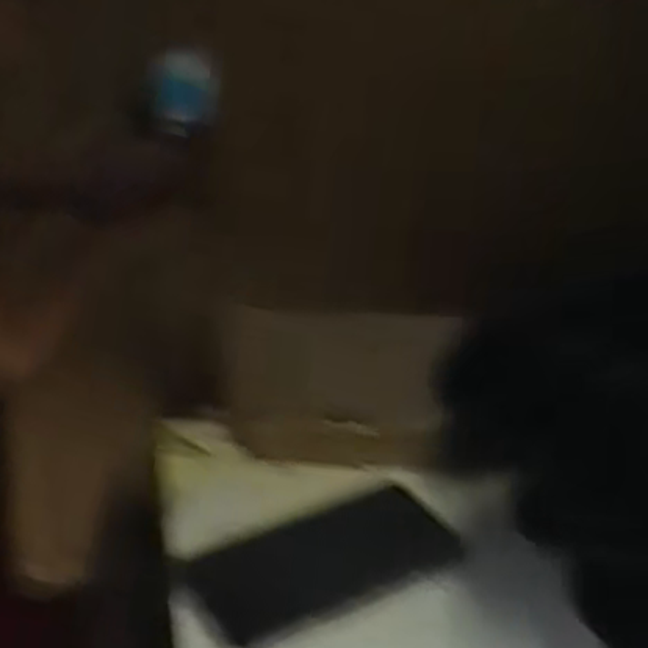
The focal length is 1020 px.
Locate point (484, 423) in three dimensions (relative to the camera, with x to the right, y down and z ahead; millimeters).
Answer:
(111, 69, 711)

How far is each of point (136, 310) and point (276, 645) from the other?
460 mm

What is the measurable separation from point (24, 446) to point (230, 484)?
0.268 meters

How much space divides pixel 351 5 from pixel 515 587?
587mm

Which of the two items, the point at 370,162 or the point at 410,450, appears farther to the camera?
the point at 370,162

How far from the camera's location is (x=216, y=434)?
69.6 centimetres

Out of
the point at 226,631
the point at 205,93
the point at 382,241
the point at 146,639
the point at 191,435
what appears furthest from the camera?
the point at 382,241

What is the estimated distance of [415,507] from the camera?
0.656 m

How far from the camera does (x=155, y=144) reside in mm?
1160

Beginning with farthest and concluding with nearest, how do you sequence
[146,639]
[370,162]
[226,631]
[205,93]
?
[370,162]
[205,93]
[146,639]
[226,631]

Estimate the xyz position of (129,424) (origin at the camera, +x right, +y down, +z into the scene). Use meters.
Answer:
(-0.159, 0.082, 0.822)

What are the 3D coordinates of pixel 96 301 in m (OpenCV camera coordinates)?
(-0.218, -0.022, 0.968)

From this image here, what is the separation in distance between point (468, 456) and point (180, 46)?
615 mm

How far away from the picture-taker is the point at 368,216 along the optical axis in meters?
1.380

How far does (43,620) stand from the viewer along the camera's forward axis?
97.5cm

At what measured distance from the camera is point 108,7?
1136 mm

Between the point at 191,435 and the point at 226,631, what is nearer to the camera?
the point at 226,631

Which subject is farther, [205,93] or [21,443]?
[205,93]

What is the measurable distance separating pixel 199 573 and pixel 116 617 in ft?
1.399

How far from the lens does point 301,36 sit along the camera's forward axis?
104.6 centimetres

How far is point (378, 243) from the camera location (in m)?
1.433

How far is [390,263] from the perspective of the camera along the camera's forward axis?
4.767 feet

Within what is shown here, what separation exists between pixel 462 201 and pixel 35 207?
50.3cm
